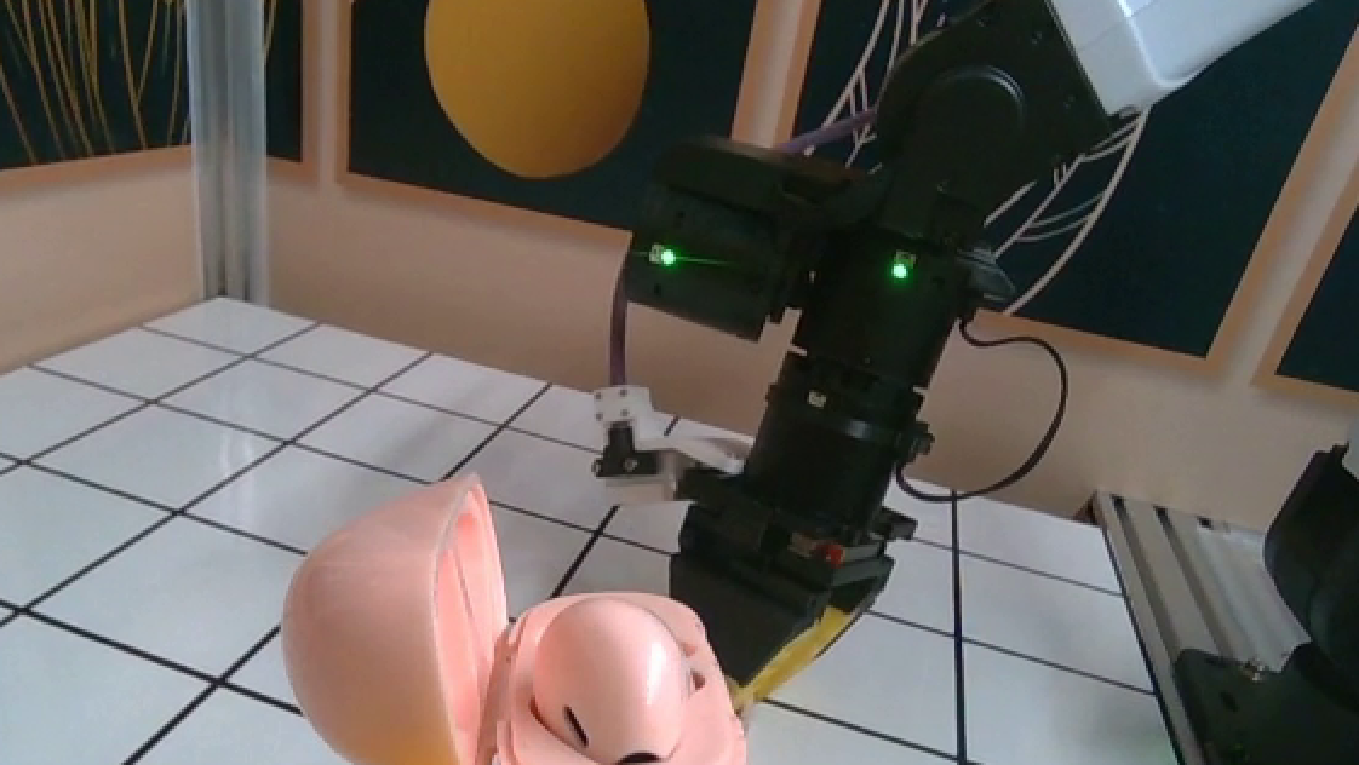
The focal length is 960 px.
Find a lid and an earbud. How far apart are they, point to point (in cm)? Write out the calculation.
Lid: at (396, 601), depth ≈ 7.3 cm
Earbud: at (611, 671), depth ≈ 7.6 cm
Difference in the image plane ≈ 1.7 cm
Depth difference = 7.6 - 7.3 = 0.3 cm
Distance = √(difference in the image plane² + depth difference²) = √(1.7² + 0.3²) = 1.7 cm
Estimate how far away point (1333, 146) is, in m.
0.576
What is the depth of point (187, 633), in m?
0.415
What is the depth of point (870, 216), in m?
0.334
